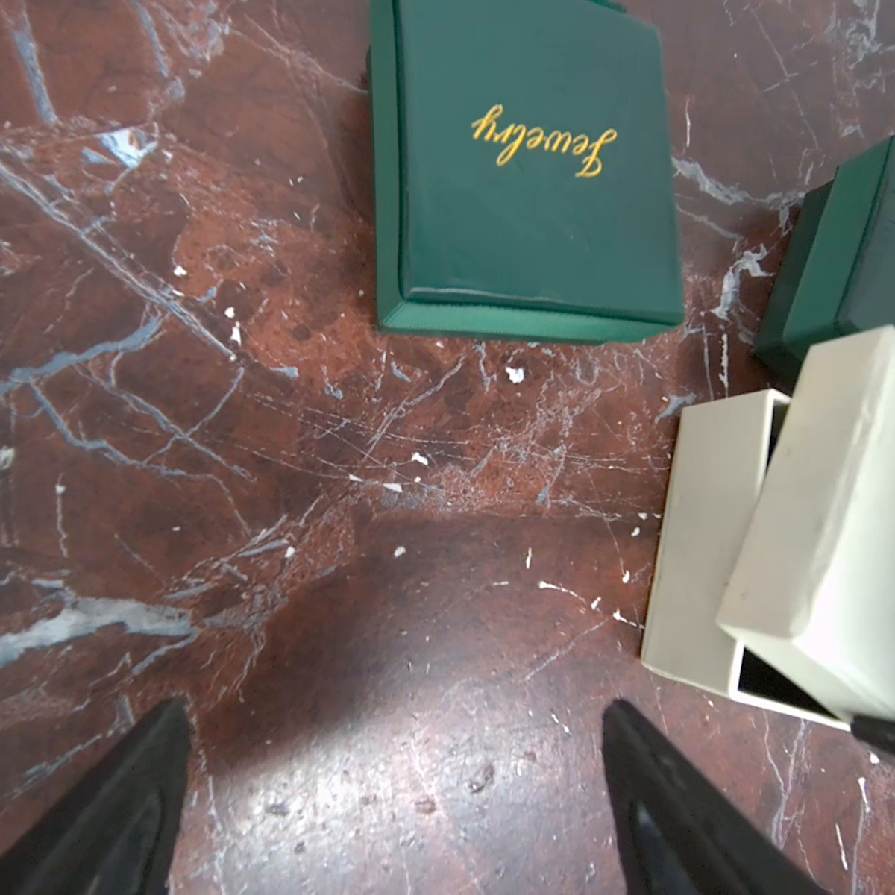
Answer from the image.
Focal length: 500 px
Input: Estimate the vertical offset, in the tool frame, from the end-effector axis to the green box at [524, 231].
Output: The gripper's vertical error to the green box at [524, 231], expressed in its own frame, is 0.076 m up.
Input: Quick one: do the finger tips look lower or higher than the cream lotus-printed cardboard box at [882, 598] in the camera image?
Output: In the camera image, the finger tips appear lower than the cream lotus-printed cardboard box at [882, 598].
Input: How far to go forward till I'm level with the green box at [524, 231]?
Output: Approximately 0.072 m.
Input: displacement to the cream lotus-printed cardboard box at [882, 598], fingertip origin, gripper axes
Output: 0.119 m right, 0.001 m up and 0.032 m forward to get there.
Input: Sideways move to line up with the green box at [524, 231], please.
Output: For the green box at [524, 231]: 0.031 m right.
